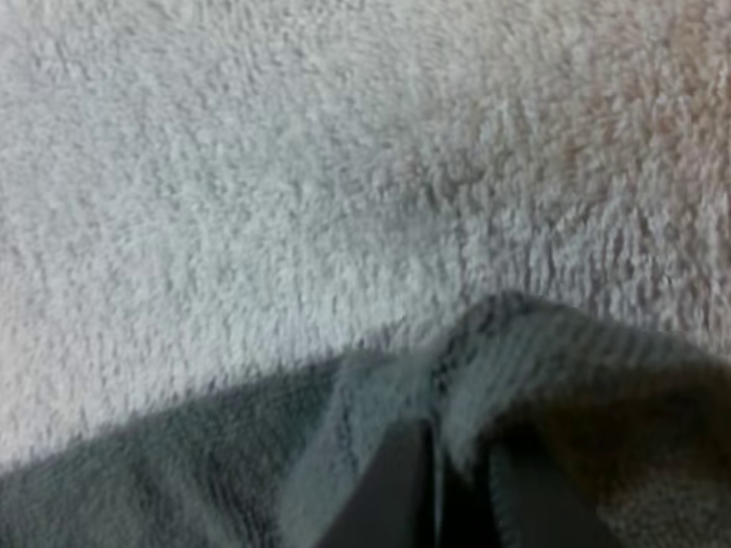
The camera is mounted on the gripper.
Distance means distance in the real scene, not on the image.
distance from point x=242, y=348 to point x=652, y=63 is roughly 12.6 centimeters
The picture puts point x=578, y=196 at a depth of 18.5 centimeters.
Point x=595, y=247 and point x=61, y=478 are 18.3 centimeters apart.
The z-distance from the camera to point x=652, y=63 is 17.5 centimeters.
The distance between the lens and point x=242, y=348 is 24.1 centimeters.
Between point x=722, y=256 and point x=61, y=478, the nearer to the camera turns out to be point x=722, y=256.
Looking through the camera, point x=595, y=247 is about 18.5 centimeters away.
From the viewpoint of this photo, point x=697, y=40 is 17.1 centimeters away.
